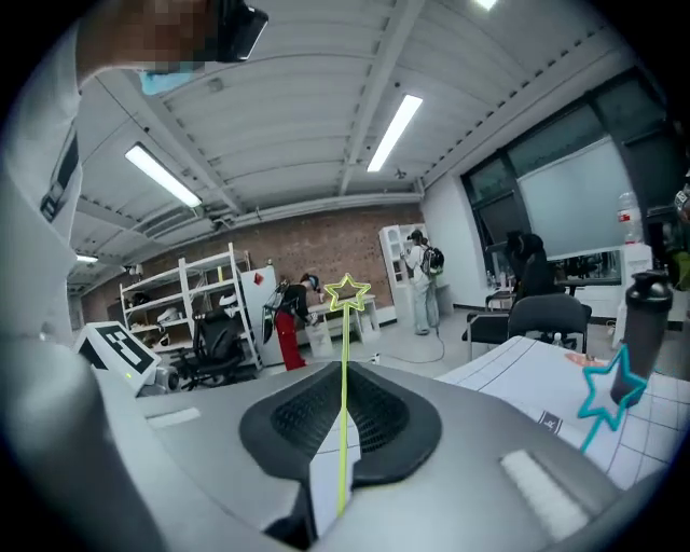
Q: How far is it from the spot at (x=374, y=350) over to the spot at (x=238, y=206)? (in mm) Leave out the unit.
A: 3251
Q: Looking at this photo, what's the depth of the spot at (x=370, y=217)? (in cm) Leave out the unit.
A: 324.1
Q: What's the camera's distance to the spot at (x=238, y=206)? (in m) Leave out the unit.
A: 2.388
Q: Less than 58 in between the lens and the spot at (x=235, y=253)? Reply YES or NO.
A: NO
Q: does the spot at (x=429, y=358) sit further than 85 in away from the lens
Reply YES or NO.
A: NO
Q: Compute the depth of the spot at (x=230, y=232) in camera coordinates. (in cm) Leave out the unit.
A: 270.4
